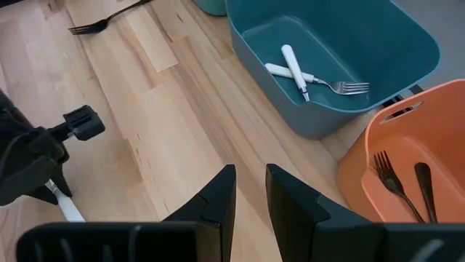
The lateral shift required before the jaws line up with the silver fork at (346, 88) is eighteen centimetres to the right.
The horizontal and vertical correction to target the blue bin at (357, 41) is nineteen centimetres to the right and six centimetres up.
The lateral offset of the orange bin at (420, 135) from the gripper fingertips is twenty-seven centimetres to the right.
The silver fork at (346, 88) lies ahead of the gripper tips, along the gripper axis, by thirty centimetres.
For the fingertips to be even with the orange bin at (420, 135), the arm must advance twenty-two centimetres.
